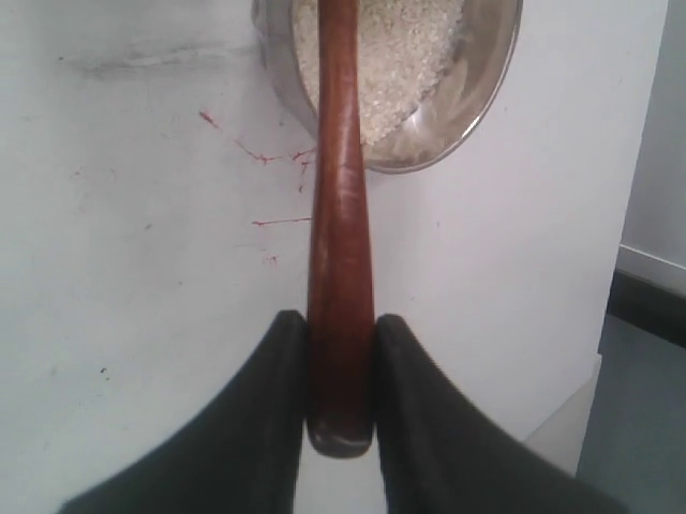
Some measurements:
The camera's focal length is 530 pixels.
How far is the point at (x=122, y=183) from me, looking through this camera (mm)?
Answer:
Estimated at 239 millimetres.
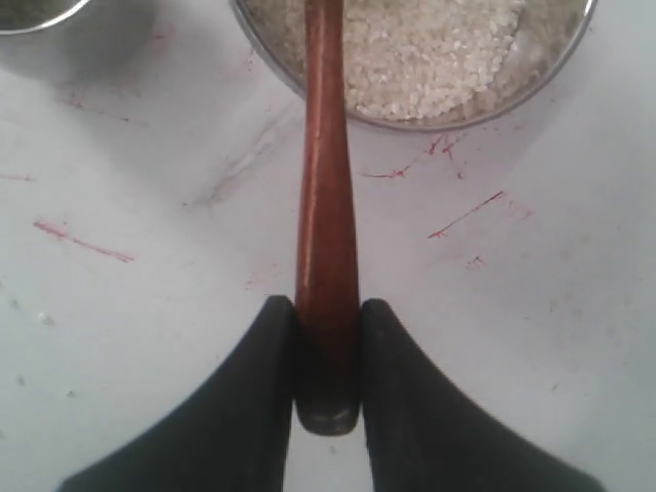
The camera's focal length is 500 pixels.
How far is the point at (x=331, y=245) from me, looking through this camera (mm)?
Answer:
Estimated at 107 millimetres.
